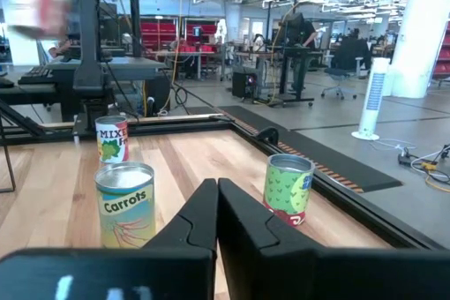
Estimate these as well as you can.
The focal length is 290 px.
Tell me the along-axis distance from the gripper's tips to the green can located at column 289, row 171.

0.243 m ahead.

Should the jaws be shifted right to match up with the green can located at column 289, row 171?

yes

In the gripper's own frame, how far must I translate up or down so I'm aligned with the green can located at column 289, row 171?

You'd move 0.110 m down.

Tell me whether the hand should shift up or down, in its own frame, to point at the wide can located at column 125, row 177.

It's down.

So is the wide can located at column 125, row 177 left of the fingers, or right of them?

From what I can see, left.

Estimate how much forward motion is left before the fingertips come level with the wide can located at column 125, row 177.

0.194 m forward.

